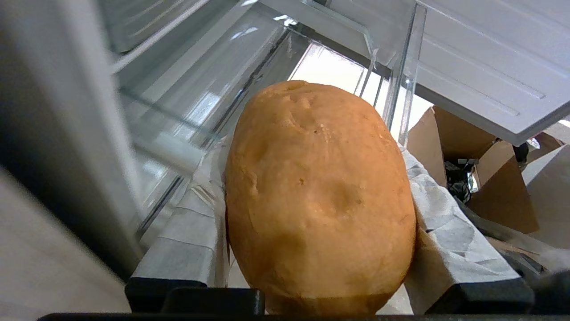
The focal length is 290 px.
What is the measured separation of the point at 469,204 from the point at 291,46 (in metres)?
1.027

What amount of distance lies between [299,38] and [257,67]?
128mm

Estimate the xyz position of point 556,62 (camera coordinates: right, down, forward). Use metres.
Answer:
(0.428, -0.160, 0.453)

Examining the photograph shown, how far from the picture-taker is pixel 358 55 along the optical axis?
56.1 centimetres

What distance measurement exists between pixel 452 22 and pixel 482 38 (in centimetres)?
5.4

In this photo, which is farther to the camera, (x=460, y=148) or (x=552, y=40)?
(x=460, y=148)

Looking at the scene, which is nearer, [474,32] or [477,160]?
[474,32]

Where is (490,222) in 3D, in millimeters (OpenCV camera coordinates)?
(743, 211, 1041)

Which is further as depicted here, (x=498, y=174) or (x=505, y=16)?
(x=498, y=174)

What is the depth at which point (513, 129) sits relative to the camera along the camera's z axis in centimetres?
55.6

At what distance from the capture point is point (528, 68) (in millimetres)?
475

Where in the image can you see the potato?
(321, 196)

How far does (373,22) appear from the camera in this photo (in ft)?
1.712

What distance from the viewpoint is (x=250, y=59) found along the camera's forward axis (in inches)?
19.43

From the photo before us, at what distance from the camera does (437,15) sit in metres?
0.476

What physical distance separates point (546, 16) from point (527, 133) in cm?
21.9

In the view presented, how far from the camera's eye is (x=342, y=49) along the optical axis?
0.563 m

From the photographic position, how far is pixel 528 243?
3.140ft
